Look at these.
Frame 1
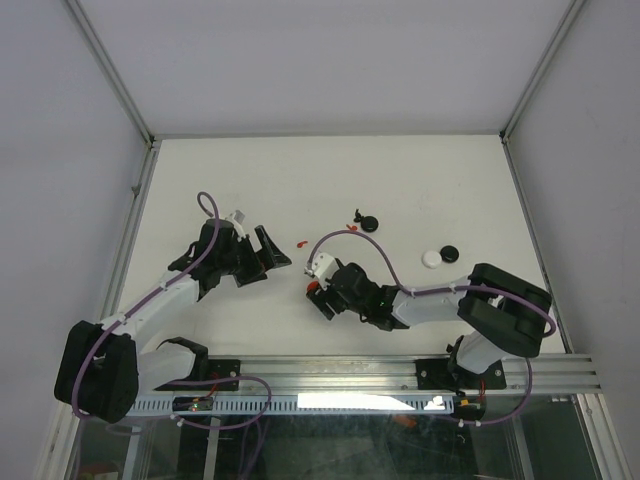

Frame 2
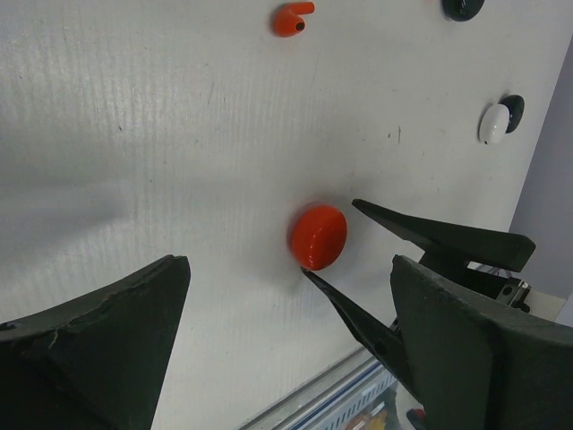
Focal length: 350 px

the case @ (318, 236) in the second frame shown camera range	24.9 centimeters
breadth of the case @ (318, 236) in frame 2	4.6 centimeters
